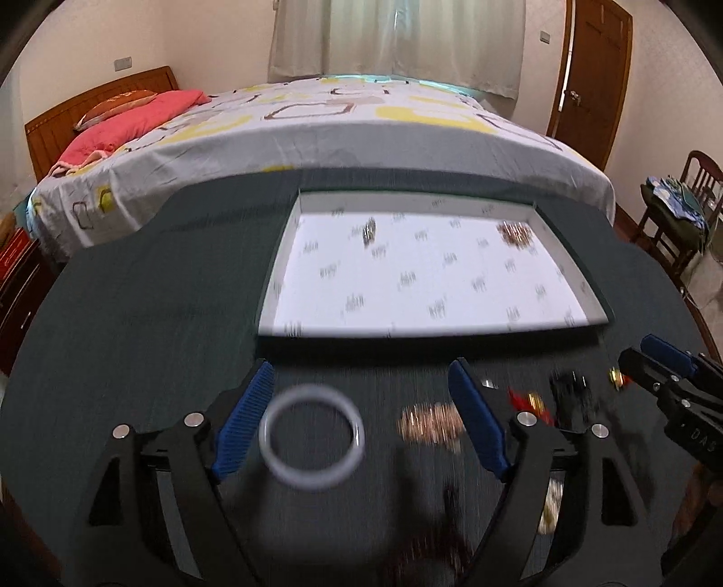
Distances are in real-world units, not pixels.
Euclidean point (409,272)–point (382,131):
34 cm
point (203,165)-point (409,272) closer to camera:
point (409,272)
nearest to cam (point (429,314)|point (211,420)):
point (211,420)
